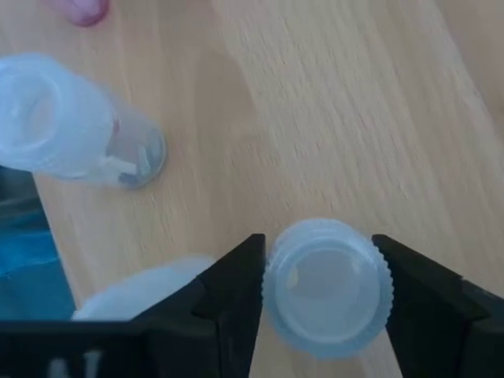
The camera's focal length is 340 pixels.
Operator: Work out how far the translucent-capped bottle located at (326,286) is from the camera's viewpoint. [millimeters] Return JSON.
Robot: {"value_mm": 82}
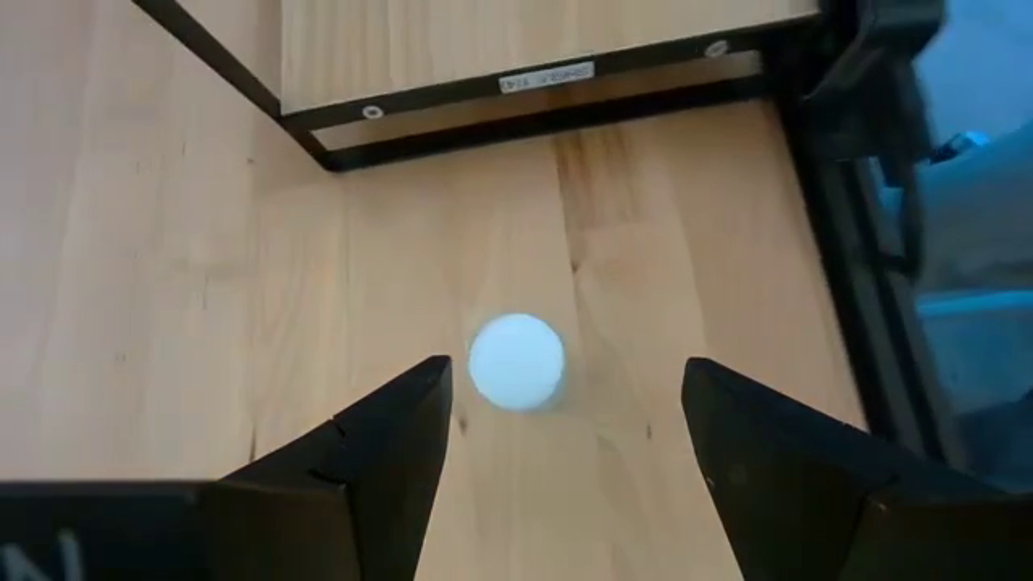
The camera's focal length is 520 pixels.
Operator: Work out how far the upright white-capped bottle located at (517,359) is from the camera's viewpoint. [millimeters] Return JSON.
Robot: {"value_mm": 144}
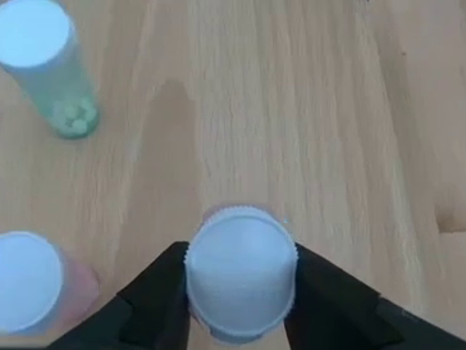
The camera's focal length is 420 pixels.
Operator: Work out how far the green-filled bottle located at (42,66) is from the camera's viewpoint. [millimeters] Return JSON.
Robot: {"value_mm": 128}
